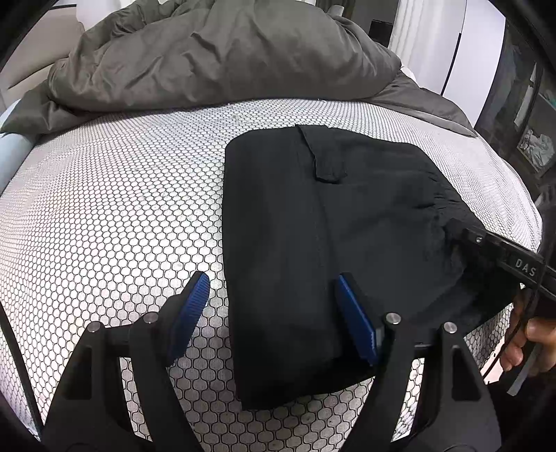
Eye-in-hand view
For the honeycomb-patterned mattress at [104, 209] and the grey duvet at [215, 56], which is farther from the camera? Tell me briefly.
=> The grey duvet lies farther out.
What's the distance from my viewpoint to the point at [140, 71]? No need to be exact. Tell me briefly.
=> It's 351 millimeters away.
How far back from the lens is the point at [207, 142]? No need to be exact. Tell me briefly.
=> Approximately 311 millimeters.
